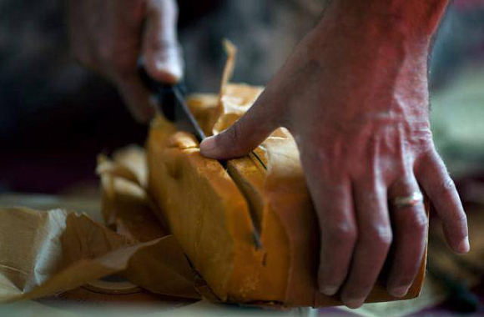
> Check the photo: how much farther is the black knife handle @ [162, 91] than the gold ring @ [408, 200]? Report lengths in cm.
24.0 cm
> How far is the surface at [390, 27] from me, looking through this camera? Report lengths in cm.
58.5 cm
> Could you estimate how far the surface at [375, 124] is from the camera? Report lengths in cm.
57.3 cm
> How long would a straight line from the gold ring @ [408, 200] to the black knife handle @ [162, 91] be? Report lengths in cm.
30.6 cm
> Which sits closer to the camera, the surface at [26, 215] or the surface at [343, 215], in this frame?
The surface at [343, 215]
